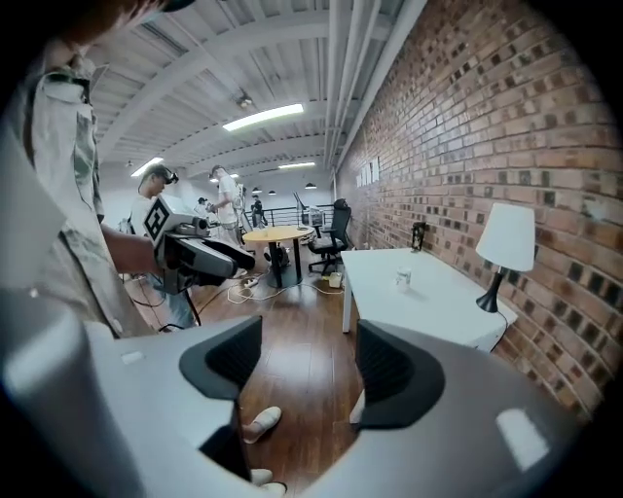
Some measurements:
Is the point at [403, 289] farther from the camera than the point at [308, 322], or is it the other way around? Answer: The point at [308, 322].
From the camera's viewpoint, is the cup located at [404, 279] closer in than the point at [258, 273]? Answer yes or no. Answer: Yes.
For this image, is the point at [326, 361] less than 170 cm away from the camera? Answer yes or no. Answer: Yes.
I want to know how far the point at [389, 238] is from the camera. Answer: 154 cm.
